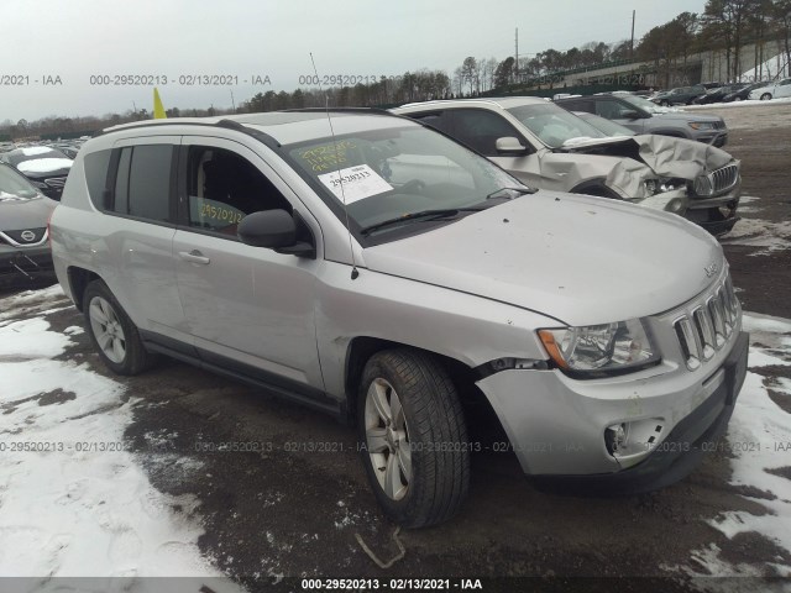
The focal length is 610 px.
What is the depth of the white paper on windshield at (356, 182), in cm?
314.3
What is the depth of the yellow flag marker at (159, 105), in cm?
678.9
